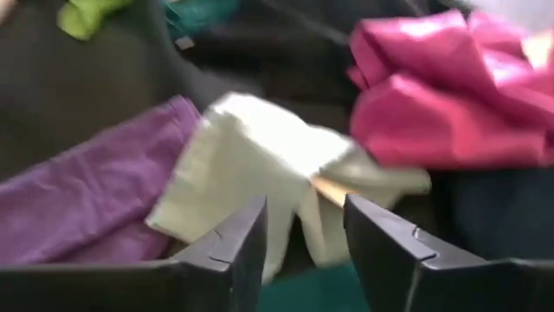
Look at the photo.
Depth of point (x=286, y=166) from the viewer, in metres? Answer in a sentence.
The estimated depth of point (x=286, y=166) from the camera is 0.20 m.

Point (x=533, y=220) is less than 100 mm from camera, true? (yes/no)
no

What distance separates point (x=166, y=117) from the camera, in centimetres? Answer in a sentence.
Point (x=166, y=117) is at a depth of 29 cm.

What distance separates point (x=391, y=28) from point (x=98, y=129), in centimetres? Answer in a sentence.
Point (x=98, y=129) lies at a distance from point (x=391, y=28) of about 32 cm.

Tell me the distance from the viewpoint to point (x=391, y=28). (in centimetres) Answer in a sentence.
Point (x=391, y=28) appears at a camera distance of 26 cm.

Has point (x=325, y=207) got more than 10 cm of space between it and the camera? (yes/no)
yes

